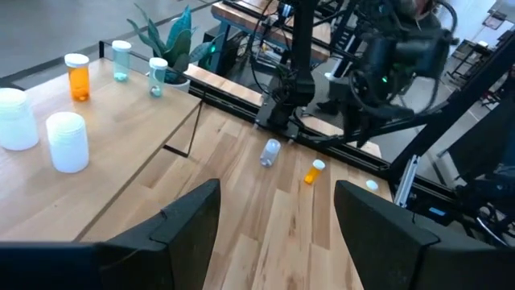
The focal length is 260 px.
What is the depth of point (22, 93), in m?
0.267
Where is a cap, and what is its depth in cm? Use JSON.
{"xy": [122, 47], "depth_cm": 40.8}
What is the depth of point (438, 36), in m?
0.428
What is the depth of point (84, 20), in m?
2.665
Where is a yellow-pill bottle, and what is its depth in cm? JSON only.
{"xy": [77, 60], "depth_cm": 34.2}
